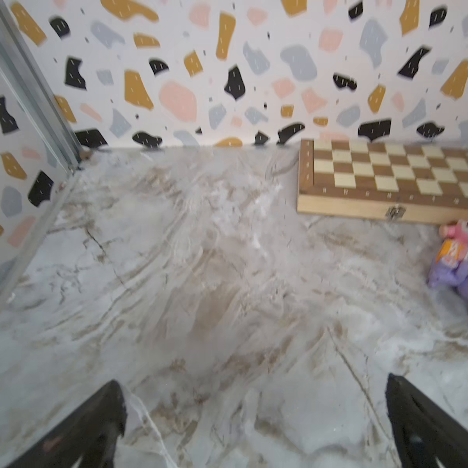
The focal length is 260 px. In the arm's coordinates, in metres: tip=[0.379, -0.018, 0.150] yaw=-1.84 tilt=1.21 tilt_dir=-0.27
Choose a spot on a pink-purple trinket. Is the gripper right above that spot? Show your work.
Pink-purple trinket: at (467, 263)
Going straight down, the gripper lands at: (258, 447)
Error right in the picture ≈ 0.199 m
Error up in the picture ≈ 0.126 m
Picture right, in the arm's axes = (cos(yaw), sin(yaw)) = (cos(-1.84), sin(-1.84)) = (-0.266, -0.964)
Picture up, in the arm's axes = (-sin(yaw), cos(yaw)) = (0.964, -0.266)
Move = error right · picture right + error up · picture up = 0.199 · (-0.266, -0.964) + 0.126 · (0.964, -0.266) = (0.069, -0.225) m
New position = tip + move = (0.379, -0.018) + (0.069, -0.225) = (0.448, -0.243) m
Distance to move = √(0.069² + (-0.225)²) = 0.235 m
Lined up (within 0.02 m)? 0.235 ≥ 0.02, so no
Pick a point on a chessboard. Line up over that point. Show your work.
Chessboard: at (393, 174)
Going straight down, the gripper lands at: (258, 447)
Error right in the picture ≈ 0.174 m
Error up in the picture ≈ 0.259 m
Picture right, in the arm's axes = (cos(yaw), sin(yaw)) = (cos(-1.84), sin(-1.84)) = (-0.266, -0.964)
Picture up, in the arm's axes = (-sin(yaw), cos(yaw)) = (0.964, -0.266)
Move = error right · picture right + error up · picture up = 0.174 · (-0.266, -0.964) + 0.259 · (0.964, -0.266) = (0.203, -0.237) m
New position = tip + move = (0.379, -0.018) + (0.203, -0.237) = (0.582, -0.255) m
Distance to move = √(0.203² + (-0.237)²) = 0.312 m
Lined up to begin with (within 0.02 m)? 0.312 ≥ 0.02, so no
